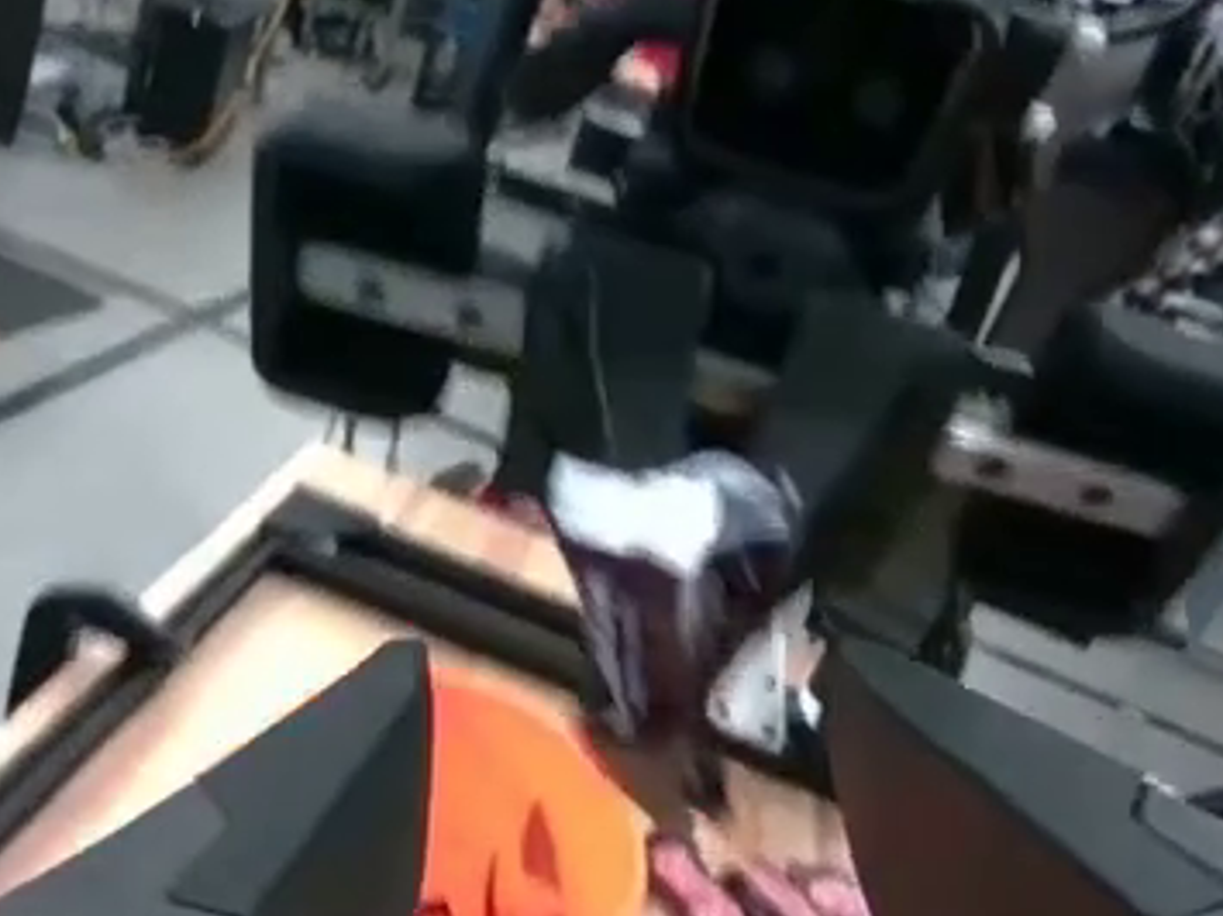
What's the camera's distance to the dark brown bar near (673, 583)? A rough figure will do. The depth is 14 centimeters.
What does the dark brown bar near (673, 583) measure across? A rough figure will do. 3 centimeters, roughly.
